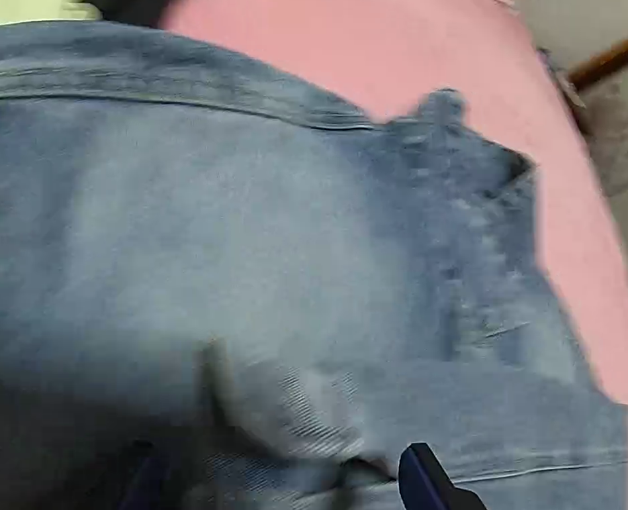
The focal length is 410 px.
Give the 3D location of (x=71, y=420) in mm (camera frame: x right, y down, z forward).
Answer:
(-69, 44, 96)

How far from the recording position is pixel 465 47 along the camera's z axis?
42.1 centimetres

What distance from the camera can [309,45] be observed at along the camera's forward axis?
0.241 metres

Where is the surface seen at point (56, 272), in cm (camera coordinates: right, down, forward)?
(-7.6, 0.2, 10.7)

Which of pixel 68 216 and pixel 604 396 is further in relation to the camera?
pixel 604 396

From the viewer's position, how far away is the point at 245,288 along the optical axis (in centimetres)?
13.8

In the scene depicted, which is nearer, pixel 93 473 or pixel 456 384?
pixel 93 473

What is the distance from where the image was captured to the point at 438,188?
22.4 cm

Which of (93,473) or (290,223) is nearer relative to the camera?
(93,473)

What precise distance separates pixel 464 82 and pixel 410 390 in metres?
0.314

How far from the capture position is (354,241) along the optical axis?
0.571 ft

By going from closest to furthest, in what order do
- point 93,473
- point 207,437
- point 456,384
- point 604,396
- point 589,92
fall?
point 93,473 < point 207,437 < point 456,384 < point 604,396 < point 589,92

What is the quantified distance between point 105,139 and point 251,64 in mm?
74

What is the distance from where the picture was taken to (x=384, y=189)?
199 mm

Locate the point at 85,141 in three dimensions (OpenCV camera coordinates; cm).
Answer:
(-7.4, -4.2, 12.1)

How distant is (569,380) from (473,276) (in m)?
0.132

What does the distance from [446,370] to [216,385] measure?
11.0 centimetres

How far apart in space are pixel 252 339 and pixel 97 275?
0.054 metres

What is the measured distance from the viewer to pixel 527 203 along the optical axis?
27.9 centimetres

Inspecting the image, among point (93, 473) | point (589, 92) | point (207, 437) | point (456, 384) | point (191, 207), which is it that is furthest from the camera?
point (589, 92)

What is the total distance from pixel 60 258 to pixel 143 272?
0.089 ft

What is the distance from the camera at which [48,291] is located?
0.341 feet

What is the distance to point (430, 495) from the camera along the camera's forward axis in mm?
81
